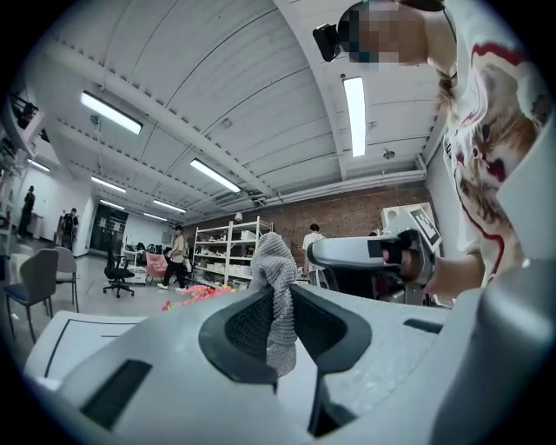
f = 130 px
(1) The point at (x=239, y=250) is how far from the camera?
A) 6.81 m
B) 3.99 m
C) 1.37 m
D) 2.34 m
Solution: B
(2) depth from camera for the point at (x=208, y=200)
A) 2.39 m
B) 4.05 m
Solution: B
(3) Can you estimate how far the point at (x=348, y=227) is from the point at (x=346, y=119)?
A) 6.95 m
B) 12.56 m
C) 3.85 m
D) 2.13 m
Solution: D
(4) The point at (x=254, y=237) and the point at (x=208, y=129): which of them is farther from the lens?
A) the point at (x=208, y=129)
B) the point at (x=254, y=237)
Solution: B
(5) How far away does the point at (x=346, y=119) sit from the point where this was shot?
A) 1.56 m
B) 2.45 m
Solution: A
(6) Say whether the point at (x=327, y=199) is located less than 4.1 m from the camera that shot this.
A) No
B) Yes
Solution: B
